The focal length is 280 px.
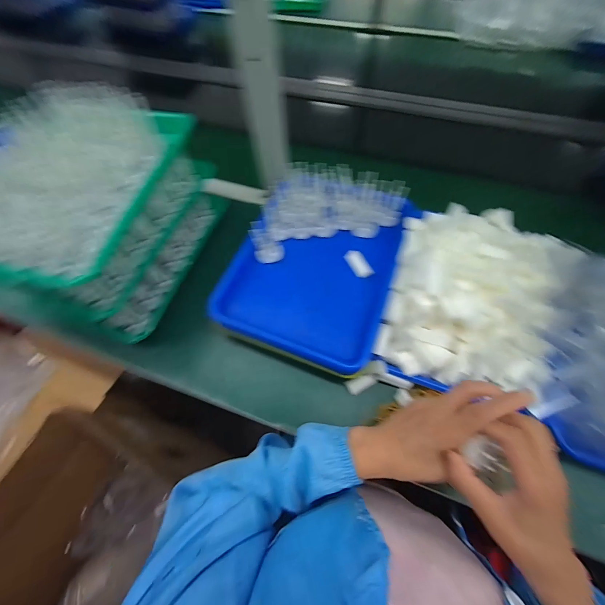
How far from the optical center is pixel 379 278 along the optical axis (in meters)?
0.432

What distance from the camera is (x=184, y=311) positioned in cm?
51.0

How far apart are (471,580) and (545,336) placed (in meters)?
0.303

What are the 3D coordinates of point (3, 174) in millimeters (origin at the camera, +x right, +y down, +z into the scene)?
(-411, -176, 378)

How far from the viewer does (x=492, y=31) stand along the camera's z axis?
0.908 meters

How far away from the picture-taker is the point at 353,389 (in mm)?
407

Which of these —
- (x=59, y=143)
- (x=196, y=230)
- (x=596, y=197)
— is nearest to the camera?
(x=59, y=143)

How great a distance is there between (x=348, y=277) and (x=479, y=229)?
0.207 metres

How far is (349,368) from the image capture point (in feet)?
1.270

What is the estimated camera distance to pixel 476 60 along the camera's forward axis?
99.8 centimetres

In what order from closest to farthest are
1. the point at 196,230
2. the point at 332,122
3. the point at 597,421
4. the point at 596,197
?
the point at 597,421
the point at 196,230
the point at 596,197
the point at 332,122

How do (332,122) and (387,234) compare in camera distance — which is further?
(332,122)

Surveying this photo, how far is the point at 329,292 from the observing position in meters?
0.454

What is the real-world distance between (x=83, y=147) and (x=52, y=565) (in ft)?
2.985

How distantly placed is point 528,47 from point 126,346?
56.17 inches

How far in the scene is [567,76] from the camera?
0.965m

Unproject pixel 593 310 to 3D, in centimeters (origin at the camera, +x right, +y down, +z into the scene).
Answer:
(38.0, 1.1, 35.9)

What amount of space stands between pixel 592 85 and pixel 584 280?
1.061 metres

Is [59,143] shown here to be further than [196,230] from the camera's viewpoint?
No

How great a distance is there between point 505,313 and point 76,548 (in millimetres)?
966

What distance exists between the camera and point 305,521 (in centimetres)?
27.7

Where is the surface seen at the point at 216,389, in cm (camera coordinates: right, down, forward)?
(-16.1, 16.3, 51.4)
